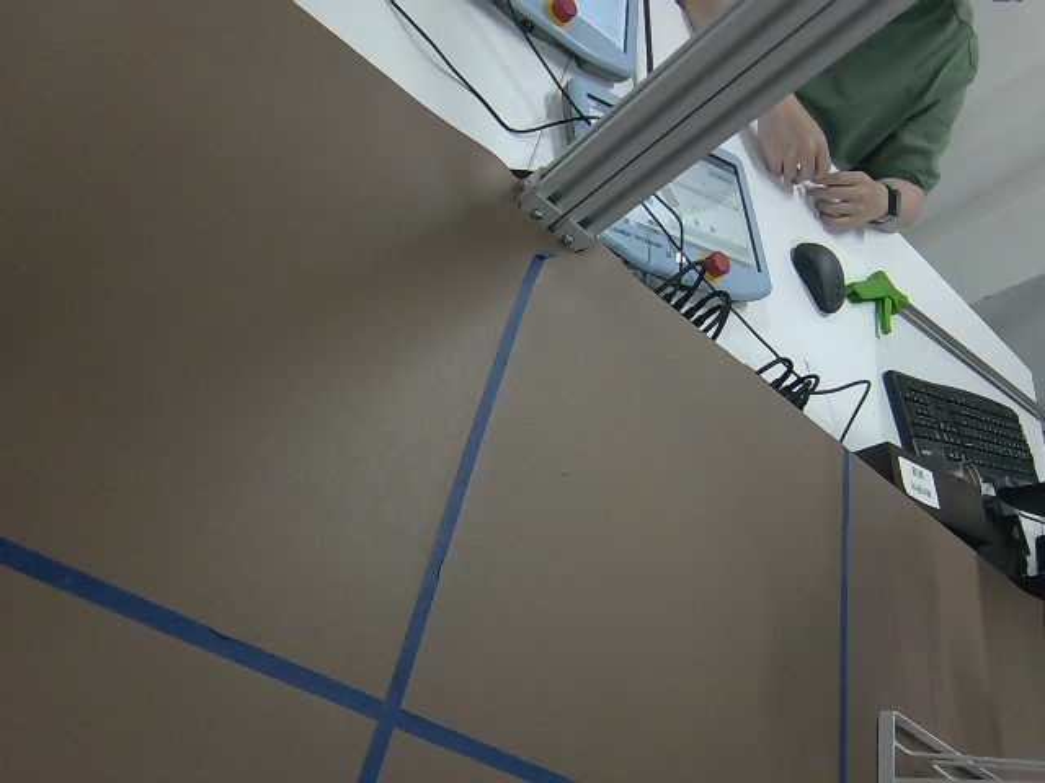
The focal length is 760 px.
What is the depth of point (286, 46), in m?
0.506
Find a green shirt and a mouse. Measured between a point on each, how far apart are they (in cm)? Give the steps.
Green shirt: pixel (884, 105), depth ≈ 128.8 cm
Mouse: pixel (818, 268), depth ≈ 105.1 cm
Gap in the image plane ≈ 37.8 cm
Depth gap = 128.8 - 105.1 = 23.7 cm
Distance = √(gap in the image plane² + depth gap²) = √(37.8² + 23.7²) = 44.6 cm
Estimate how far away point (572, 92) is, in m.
0.830
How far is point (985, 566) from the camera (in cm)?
87.0
